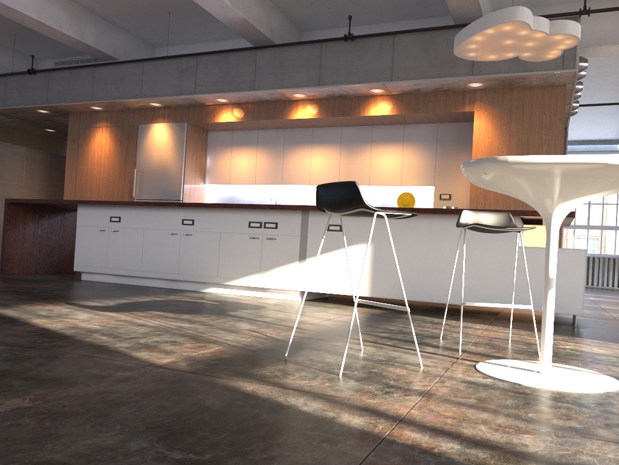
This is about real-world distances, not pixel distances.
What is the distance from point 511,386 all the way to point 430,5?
646 centimetres

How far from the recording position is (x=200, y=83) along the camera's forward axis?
7.90 meters

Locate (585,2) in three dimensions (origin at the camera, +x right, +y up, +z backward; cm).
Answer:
(280, 267, -592)

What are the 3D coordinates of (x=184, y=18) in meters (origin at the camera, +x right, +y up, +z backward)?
(-2.27, 3.46, -8.23)

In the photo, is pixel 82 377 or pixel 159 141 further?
pixel 159 141

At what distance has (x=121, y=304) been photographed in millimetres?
4243

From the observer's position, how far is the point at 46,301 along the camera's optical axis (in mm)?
4159

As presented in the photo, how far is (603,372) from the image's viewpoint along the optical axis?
8.58 ft

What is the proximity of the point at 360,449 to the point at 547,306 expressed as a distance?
1.44 metres

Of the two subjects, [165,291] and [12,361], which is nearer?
[12,361]

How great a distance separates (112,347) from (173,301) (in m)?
2.22

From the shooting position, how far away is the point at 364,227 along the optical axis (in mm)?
5172

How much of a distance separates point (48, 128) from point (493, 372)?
10765mm

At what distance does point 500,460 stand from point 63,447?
1.09 m

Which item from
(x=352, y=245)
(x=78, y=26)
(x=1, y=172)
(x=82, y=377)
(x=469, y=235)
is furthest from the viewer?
(x=1, y=172)

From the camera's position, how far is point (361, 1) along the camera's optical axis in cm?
734

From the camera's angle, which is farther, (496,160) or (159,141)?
(159,141)

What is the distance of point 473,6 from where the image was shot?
6.24 m

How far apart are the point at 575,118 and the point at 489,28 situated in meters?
8.72

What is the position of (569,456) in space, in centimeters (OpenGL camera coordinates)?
(63, -57, -143)

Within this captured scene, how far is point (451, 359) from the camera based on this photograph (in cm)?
273

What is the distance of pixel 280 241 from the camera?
5.50m

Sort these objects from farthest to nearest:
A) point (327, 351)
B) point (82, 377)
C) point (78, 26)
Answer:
point (78, 26) > point (327, 351) > point (82, 377)
